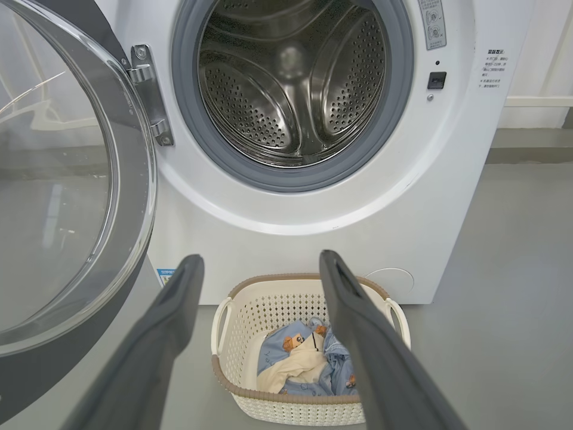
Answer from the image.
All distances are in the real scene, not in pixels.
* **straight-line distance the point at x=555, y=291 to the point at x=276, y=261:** 615mm
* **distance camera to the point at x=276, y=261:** 546mm
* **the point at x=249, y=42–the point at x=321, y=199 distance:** 411mm
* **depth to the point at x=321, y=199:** 489mm
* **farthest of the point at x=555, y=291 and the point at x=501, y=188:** the point at x=501, y=188
